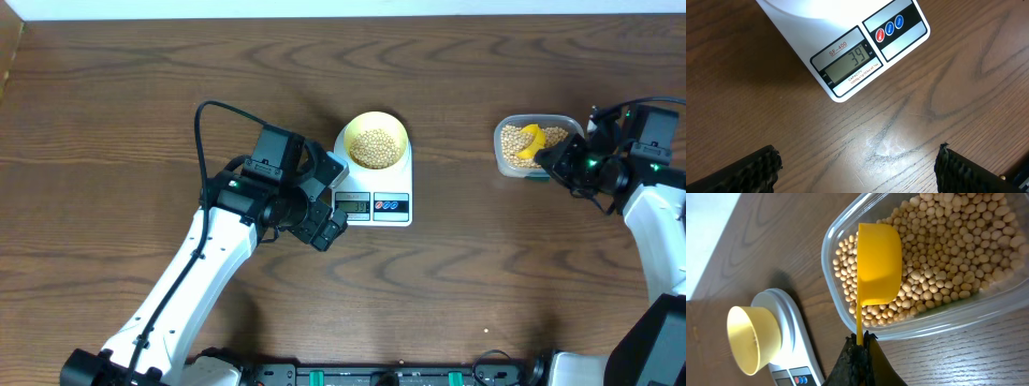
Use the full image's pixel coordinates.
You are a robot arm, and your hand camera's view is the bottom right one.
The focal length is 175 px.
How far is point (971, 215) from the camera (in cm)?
12.8
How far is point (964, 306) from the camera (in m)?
0.114
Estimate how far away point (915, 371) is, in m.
0.207
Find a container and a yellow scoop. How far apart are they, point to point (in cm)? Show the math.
Container: at (938, 324), depth ≈ 11.8 cm
Yellow scoop: at (877, 263), depth ≈ 11.0 cm
Offset across the image ≈ 5.9 cm
Depth offset = 11.8 - 11.0 = 0.8 cm
Straight-line distance = √(offset across the image² + depth offset²) = √(5.9² + 0.8²) = 6.0 cm
